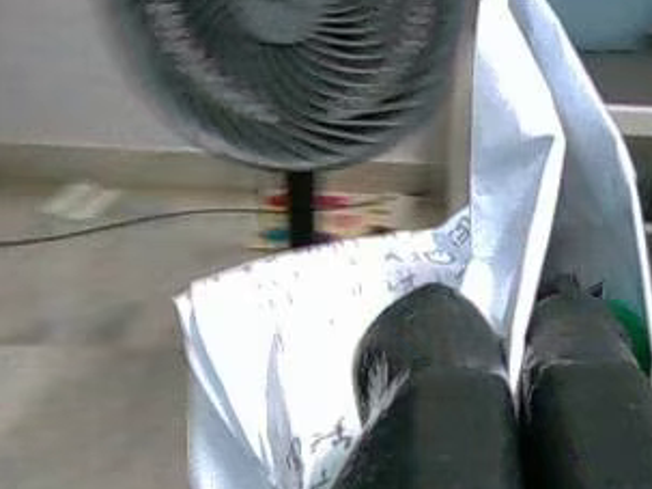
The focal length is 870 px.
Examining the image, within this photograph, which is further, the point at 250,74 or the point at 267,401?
the point at 250,74

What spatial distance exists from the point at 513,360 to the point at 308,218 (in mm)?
770

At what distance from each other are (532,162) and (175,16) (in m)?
0.600

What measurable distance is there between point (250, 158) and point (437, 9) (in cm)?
18.1

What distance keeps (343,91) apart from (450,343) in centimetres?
60.5

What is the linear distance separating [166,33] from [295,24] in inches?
3.86

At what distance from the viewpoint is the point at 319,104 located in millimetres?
674

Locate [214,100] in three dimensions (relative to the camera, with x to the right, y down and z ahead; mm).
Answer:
(-83, -109, 685)

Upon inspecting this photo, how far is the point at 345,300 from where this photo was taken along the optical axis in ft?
0.428

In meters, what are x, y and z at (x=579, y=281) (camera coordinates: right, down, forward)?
(0.033, 0.005, 0.110)

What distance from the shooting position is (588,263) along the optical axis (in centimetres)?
10.9

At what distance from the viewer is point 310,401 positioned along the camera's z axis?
122 mm

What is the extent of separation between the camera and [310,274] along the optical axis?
0.134m

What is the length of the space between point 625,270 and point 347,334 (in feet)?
0.138

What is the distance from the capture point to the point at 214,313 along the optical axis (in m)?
0.131

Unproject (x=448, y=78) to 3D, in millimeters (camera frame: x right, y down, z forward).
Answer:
(93, -124, 654)

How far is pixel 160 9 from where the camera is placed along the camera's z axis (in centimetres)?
66.4

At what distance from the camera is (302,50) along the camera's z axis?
0.660m

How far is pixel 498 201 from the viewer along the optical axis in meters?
0.106
